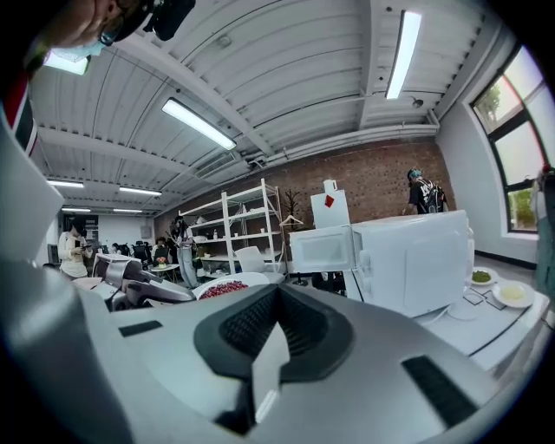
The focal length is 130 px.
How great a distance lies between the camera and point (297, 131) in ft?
6.774

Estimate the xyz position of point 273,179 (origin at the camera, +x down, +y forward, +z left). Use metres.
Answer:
(-0.796, 2.647, 0.118)

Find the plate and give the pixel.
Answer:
(228, 285)

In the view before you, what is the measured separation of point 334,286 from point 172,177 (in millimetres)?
3759

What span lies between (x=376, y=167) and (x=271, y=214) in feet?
6.988

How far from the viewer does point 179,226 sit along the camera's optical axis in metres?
2.086

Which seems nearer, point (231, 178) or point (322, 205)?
point (322, 205)

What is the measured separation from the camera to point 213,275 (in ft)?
8.245

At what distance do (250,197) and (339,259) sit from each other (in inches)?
83.80

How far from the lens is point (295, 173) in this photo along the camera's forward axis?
98.19 inches

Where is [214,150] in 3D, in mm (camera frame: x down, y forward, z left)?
(-1195, 2042, 1156)

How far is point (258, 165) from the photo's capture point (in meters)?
2.489

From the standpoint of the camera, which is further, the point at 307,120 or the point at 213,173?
the point at 213,173

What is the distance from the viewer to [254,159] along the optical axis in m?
2.361

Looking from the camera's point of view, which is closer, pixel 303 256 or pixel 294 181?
pixel 303 256

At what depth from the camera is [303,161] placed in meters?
2.437

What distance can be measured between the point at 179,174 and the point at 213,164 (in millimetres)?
1017

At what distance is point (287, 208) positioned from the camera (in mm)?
2534
